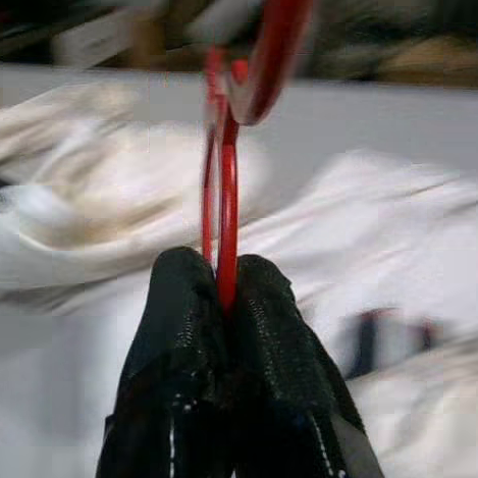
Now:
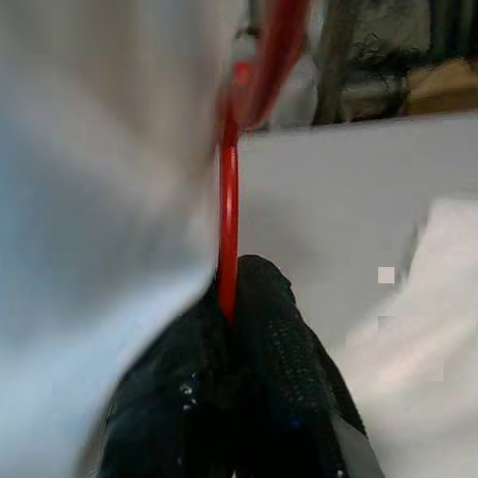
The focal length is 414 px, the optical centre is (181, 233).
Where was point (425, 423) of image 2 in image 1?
hidden
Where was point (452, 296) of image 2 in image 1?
[325, 213]
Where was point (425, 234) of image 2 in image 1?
[330, 175]
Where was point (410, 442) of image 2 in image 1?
hidden
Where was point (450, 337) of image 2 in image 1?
[309, 232]
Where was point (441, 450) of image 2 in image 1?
hidden
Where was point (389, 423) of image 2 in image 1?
hidden
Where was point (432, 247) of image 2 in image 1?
[331, 184]
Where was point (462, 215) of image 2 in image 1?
[361, 165]
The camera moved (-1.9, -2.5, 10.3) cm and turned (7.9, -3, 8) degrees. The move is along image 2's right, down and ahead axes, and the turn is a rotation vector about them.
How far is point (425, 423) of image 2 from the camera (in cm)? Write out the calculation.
Match in image 1: hidden, so can't triangulate
Estimated depth ≈ 16.9 cm
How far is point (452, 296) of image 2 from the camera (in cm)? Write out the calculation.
Match in image 1: (325, 213)
Lens distortion: small
Without the rotation = (325, 213) rotated by (-7.9, 3, -8) degrees = (349, 248)
Disparity in x = 349 - 452 = -103 px
Pixels from centre = 349 - 181 = 168 px
Depth = (focal length × move right - pixels from centre × move ahead) / disparity = (414 × (-1.9) - 168 × 10.3) / (-103) = (-786.6 - 1730.4) / (-103) = -2517 / (-103) = 24.4 cm
